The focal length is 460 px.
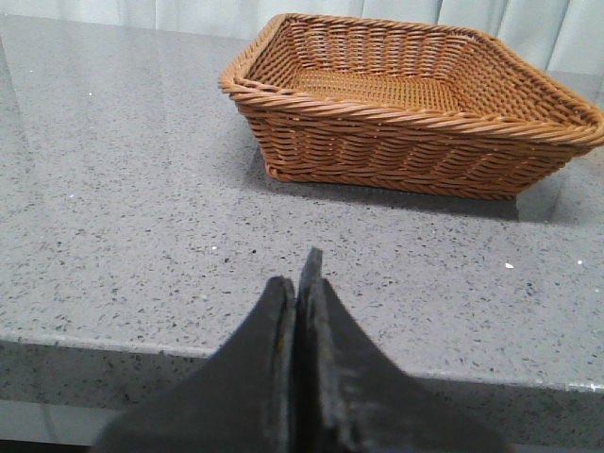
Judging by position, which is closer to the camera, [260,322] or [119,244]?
[260,322]

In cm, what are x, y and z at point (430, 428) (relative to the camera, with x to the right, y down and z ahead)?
(1.5, 2.6, 5.5)

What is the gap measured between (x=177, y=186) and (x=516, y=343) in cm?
21.0

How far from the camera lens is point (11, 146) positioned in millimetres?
327

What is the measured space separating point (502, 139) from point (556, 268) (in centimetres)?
7.7

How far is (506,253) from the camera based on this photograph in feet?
0.866

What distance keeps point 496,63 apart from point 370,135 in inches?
9.79

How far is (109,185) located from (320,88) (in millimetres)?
269

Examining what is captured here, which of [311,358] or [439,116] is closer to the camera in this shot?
[311,358]

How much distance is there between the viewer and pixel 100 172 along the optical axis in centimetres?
30.6

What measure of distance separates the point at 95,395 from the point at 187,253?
7.6cm

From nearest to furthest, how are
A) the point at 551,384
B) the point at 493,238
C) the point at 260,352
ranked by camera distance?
1. the point at 260,352
2. the point at 551,384
3. the point at 493,238

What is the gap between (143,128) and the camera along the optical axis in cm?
37.8

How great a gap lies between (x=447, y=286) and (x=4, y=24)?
73.5 cm

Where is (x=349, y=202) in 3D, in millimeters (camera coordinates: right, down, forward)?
(30, -2, 299)

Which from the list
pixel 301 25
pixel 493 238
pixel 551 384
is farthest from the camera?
pixel 301 25

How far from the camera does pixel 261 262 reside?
0.776 feet

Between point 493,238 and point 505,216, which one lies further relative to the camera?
point 505,216

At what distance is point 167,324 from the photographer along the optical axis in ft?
0.639

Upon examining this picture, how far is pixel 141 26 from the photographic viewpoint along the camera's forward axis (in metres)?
0.730

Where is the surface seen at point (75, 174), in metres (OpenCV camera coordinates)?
(-0.147, -0.020, 0.301)

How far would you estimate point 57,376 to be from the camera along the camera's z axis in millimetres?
186

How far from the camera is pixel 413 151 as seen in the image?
0.917 ft
